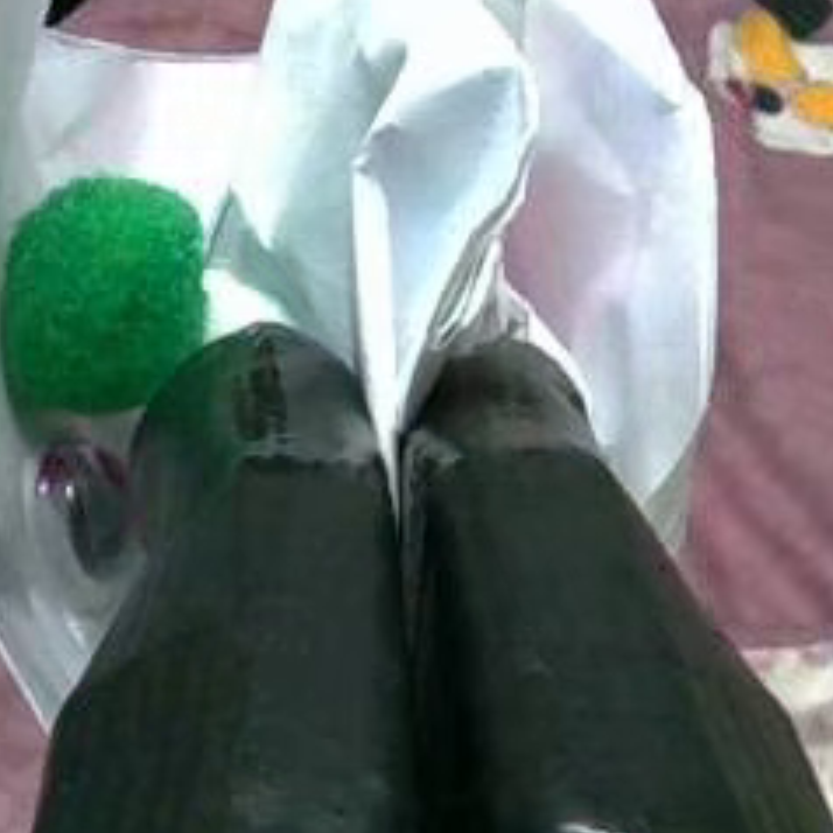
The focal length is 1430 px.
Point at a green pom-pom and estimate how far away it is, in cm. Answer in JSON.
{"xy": [106, 260], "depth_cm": 10.5}
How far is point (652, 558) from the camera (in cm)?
7.1
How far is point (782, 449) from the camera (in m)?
0.50
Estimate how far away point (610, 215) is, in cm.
11.5
